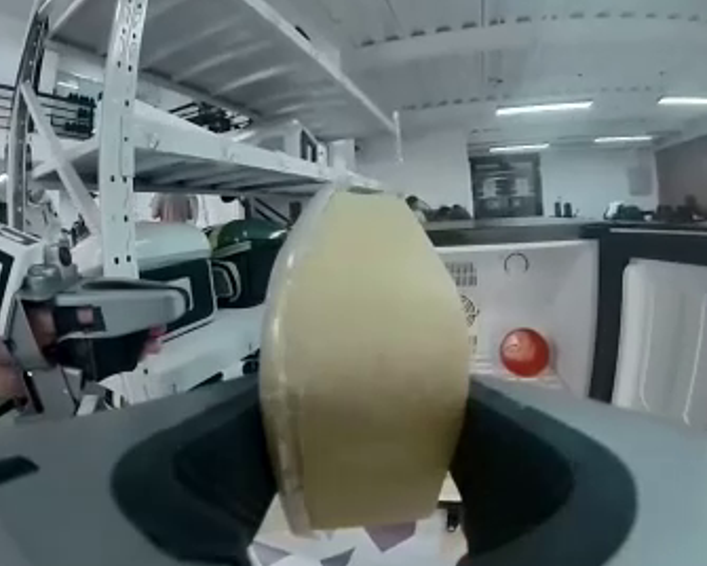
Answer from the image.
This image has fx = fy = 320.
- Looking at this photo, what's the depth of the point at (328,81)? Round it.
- Along the camera's viewing axis, the point at (328,81) is 45 inches out.
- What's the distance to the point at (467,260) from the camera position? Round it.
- In camera coordinates, the point at (467,260) has a depth of 23 inches.
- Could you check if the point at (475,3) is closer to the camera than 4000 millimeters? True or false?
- true
